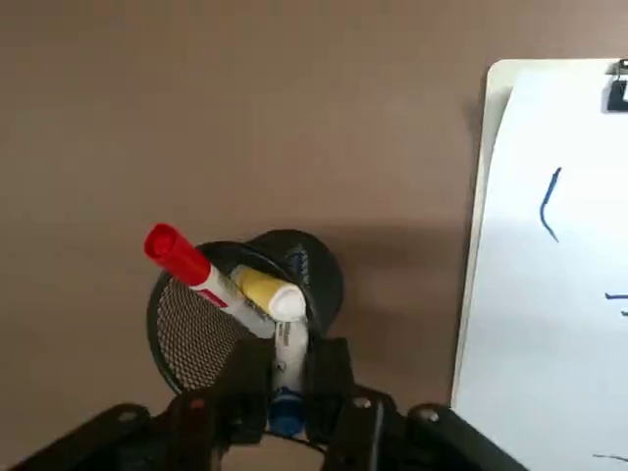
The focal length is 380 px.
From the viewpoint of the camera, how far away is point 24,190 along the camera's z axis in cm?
30.6

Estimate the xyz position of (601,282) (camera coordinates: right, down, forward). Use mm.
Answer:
(170, 26, 225)

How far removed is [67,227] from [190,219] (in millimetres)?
111

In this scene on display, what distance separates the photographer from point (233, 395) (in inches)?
4.18

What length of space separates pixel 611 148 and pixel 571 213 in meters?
0.041

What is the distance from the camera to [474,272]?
9.47 inches

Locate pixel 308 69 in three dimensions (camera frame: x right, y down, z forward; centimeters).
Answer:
(-0.6, -11.1, 24.7)

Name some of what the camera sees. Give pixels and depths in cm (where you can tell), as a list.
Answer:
- black mesh pen cup (195, 328)
- yellow pen (267, 292)
- red-capped pen (192, 267): 14.9 cm

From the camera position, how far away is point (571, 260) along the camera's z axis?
0.745 ft

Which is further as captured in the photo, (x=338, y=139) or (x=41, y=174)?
(x=41, y=174)

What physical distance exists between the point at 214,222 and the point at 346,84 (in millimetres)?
131

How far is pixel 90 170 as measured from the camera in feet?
0.953

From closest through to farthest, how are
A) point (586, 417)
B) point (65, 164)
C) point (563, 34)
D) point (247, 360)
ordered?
1. point (247, 360)
2. point (563, 34)
3. point (586, 417)
4. point (65, 164)

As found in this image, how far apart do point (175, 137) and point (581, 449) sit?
1.125 feet

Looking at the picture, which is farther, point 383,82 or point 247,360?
point 383,82

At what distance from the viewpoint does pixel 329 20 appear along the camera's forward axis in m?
0.240

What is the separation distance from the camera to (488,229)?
0.235 meters

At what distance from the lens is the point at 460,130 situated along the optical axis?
23.3 centimetres
